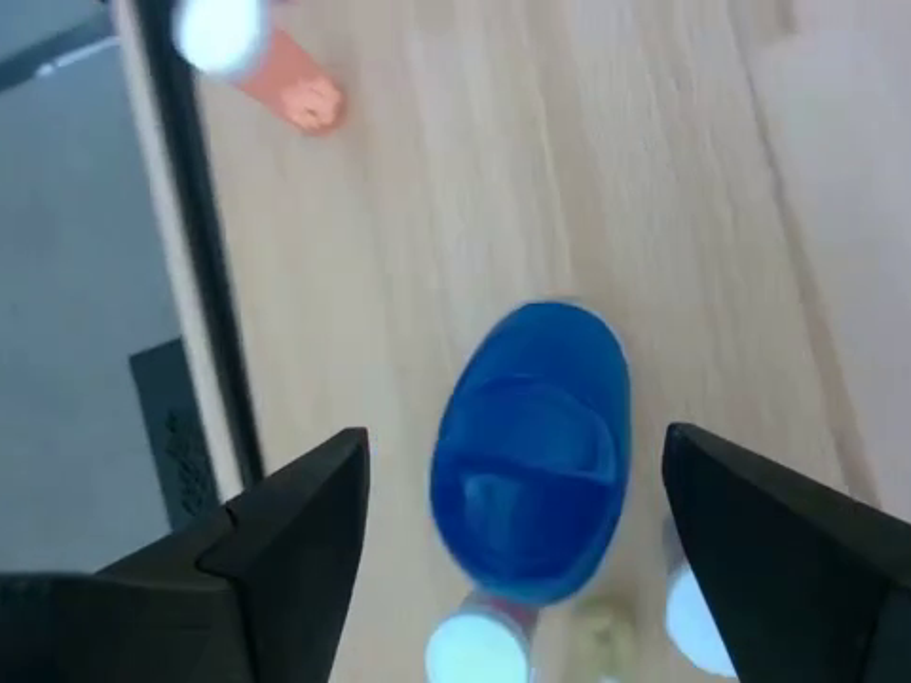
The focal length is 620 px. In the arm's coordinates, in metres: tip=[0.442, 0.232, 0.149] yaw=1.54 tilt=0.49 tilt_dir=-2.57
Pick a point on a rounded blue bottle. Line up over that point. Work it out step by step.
Rounded blue bottle: pixel (534, 456)
Spot straight below the gripper: (528, 448)
Gap right in the image ≈ 0.001 m
Gap up in the image ≈ -0.001 m
Image right, in the arm's axes = (cos(yaw), sin(yaw)) = (cos(1.54), sin(1.54)) = (0.031, 1.000)
Image up, in the arm's axes = (-sin(yaw), cos(yaw)) = (-1.000, 0.031)
Move = gap right * image right + gap up * image up = 0.001 * (0.031, 1.000) + (-0.001) * (-1.000, 0.031) = (0.001, 0.001) m
New position = tip + move = (0.442, 0.232) + (0.001, 0.001) = (0.443, 0.233) m
Distance to move = sqrt(0.001^2 + 0.001^2) = 0.001 m
Already lined up (within 0.02 m)? 0.001 < 0.02, so yes
